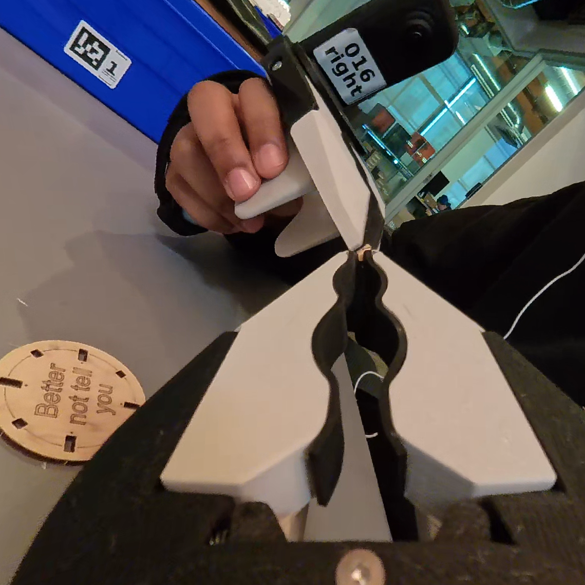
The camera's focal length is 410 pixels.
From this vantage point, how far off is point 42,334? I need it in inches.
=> Roughly 7.4 in
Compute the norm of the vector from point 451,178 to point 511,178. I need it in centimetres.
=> Roughly 151.5 cm
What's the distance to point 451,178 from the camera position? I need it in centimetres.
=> Roughly 427.4 cm
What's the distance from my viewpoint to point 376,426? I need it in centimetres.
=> Roughly 30.3 cm
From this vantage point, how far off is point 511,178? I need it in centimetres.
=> Roughly 282.0 cm
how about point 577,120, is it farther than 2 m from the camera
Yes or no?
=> Yes
